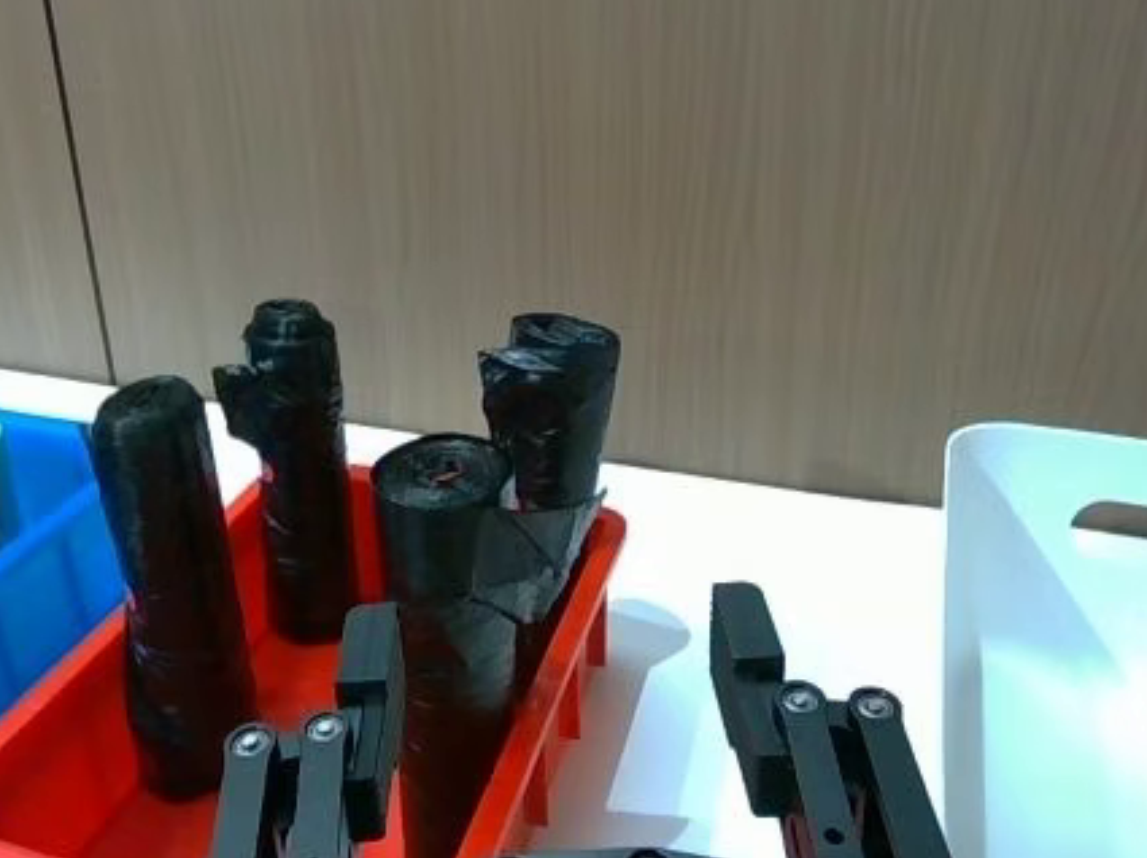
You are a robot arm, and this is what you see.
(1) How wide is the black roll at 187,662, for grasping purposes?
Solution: Approximately 3.6 cm.
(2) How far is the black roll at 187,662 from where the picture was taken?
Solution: Approximately 38.6 cm.
